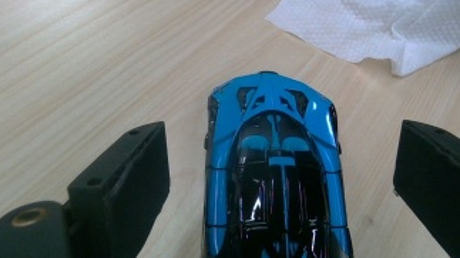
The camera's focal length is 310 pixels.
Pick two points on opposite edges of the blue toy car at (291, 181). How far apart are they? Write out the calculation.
Actual size ≈ 6.3 cm
Edges: (207, 181), (342, 181)
Apparent size = 342 − 207 = 135 px
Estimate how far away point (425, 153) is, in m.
0.083
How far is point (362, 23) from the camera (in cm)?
21.7
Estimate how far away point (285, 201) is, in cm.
12.6
